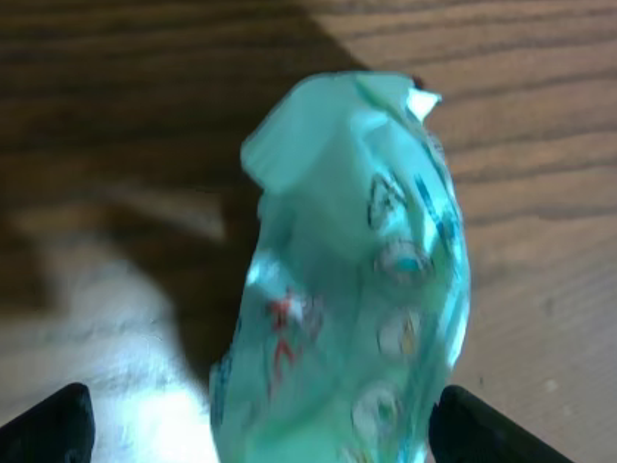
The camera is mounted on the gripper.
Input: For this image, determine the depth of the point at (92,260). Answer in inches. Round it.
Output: 4in
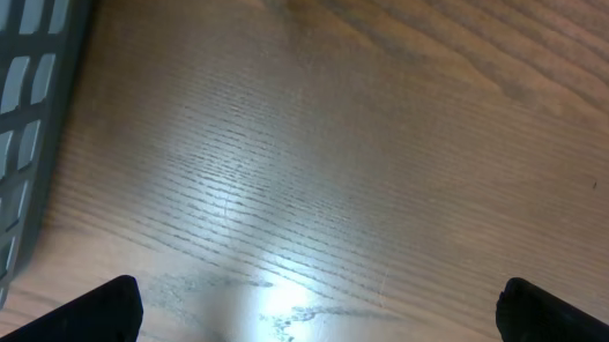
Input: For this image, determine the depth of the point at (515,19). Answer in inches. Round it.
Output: 9in
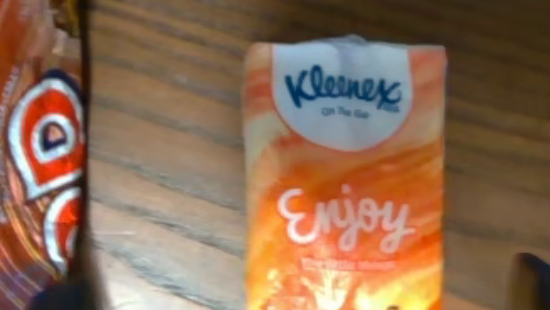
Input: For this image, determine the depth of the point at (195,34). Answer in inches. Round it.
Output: 6in
